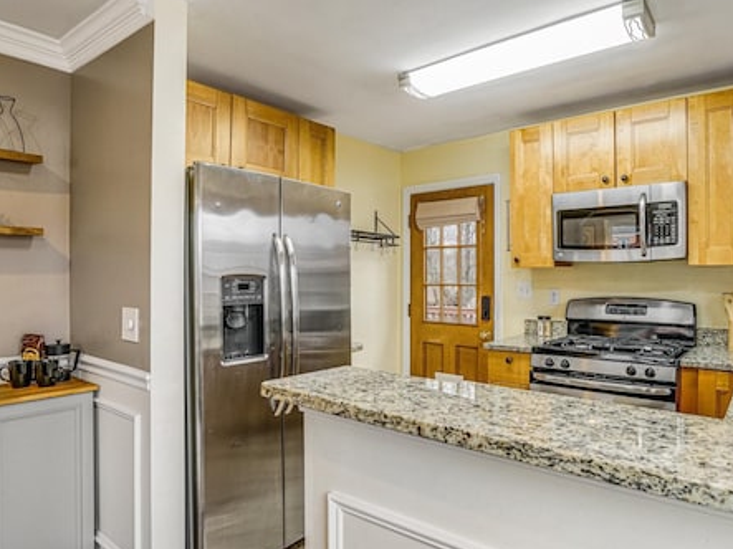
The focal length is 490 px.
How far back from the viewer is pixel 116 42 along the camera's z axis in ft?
7.42

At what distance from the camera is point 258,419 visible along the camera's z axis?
2.33 meters

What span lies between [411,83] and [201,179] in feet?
4.19

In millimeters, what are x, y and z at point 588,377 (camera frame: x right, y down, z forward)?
(1255, 583, 2658)

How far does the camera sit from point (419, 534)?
1.00 meters

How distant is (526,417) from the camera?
0.90 m

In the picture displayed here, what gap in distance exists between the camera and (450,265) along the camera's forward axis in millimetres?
4004

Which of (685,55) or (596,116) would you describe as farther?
(596,116)

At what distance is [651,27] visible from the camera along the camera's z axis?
6.37ft

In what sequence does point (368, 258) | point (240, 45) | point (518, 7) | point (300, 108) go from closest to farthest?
point (518, 7)
point (240, 45)
point (300, 108)
point (368, 258)

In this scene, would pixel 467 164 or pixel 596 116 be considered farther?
pixel 467 164

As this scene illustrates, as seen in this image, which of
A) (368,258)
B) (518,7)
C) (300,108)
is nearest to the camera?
(518,7)

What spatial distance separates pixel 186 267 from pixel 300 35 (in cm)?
118

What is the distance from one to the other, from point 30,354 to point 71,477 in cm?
57

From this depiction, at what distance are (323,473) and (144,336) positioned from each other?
1.17 m

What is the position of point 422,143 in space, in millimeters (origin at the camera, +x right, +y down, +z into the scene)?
(482, -1096, 4071)

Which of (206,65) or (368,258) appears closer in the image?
(206,65)

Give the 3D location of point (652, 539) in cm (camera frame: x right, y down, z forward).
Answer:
(43, 40, 70)

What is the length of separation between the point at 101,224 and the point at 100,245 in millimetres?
98

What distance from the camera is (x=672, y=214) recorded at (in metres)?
2.60

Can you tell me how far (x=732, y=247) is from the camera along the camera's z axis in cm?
244

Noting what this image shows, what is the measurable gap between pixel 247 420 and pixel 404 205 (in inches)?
100.0

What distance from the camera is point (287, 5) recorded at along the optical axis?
2.09m
